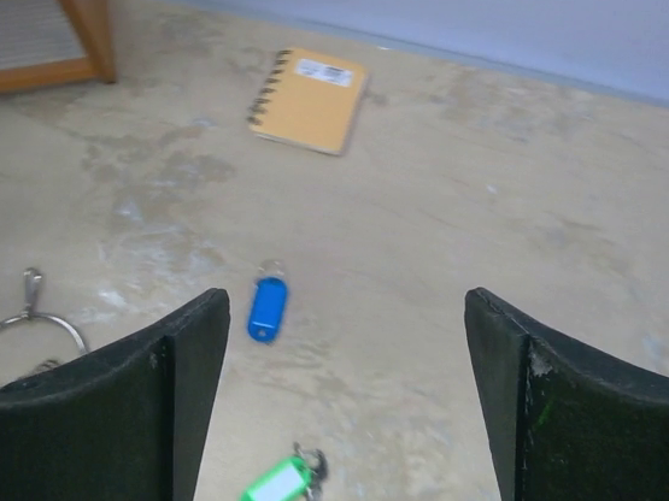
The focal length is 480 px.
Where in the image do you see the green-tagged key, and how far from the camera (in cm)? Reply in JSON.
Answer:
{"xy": [277, 490], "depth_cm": 29.3}

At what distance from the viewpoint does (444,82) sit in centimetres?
45.4

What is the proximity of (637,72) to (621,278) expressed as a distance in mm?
237

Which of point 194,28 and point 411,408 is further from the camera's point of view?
point 194,28

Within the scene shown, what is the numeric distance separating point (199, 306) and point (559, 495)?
3.60 inches

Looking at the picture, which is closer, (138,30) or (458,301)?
(458,301)

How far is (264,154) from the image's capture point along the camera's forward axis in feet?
1.336

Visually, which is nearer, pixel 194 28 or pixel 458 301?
pixel 458 301

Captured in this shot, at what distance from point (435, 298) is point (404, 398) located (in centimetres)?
7.9

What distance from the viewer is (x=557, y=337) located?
0.328 feet

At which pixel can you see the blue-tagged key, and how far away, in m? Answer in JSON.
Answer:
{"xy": [266, 307], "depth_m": 0.341}

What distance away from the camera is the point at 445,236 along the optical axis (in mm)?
381

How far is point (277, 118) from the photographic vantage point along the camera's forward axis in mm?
412

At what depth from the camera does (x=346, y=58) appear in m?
0.462

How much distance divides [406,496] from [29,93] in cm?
45.2

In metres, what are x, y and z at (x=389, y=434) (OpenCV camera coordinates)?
(0.037, 0.122, 0.314)

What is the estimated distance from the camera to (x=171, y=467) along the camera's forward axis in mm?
102

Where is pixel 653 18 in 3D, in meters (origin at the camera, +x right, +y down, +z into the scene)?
(0.291, -0.212, 0.416)

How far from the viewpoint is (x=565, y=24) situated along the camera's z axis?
0.440 m
